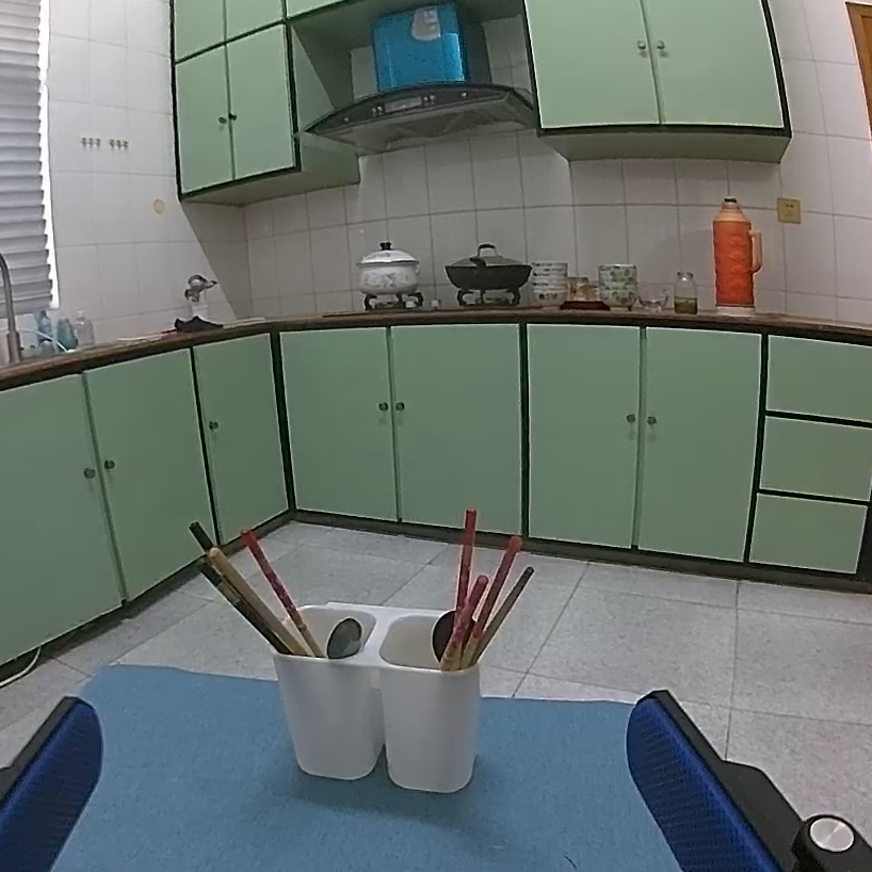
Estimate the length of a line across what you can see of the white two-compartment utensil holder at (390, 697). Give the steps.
Real size ≈ 14.2 cm
Edge pixels: (280, 688), (479, 705)
Size in pixels = √((479 − 280)² + (705 − 688)²) = 200 px
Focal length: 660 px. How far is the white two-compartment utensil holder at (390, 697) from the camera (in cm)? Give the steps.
Distance = focal length × real size ÷ size in pixels = 660 × 14.2 ÷ 200 = 46.9 cm
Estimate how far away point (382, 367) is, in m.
2.18
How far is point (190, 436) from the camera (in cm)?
202.9
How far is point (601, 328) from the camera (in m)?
1.77
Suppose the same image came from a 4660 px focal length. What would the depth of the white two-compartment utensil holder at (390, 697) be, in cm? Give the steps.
Distance = focal length × real size ÷ size in pixels = 4660 × 14.2 ÷ 200 = 330.9 cm
